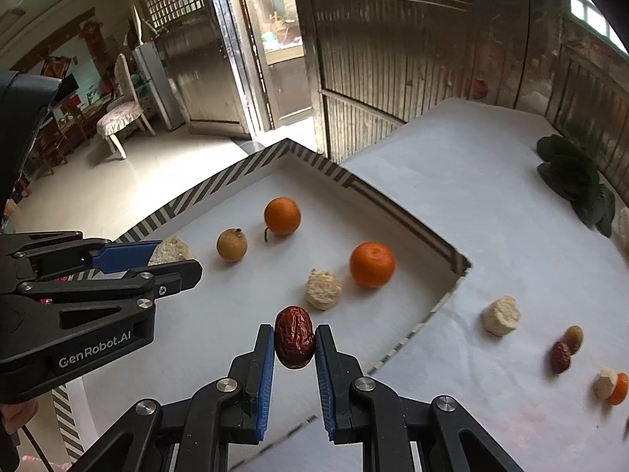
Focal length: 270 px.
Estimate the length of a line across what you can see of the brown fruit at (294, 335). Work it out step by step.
Real span ≈ 2.9 cm
Endpoints: (294, 305), (294, 368)
Apparent span = 368 − 305 = 63 px
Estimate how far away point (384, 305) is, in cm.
18.3
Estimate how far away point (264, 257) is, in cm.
22.4
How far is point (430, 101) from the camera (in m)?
0.553
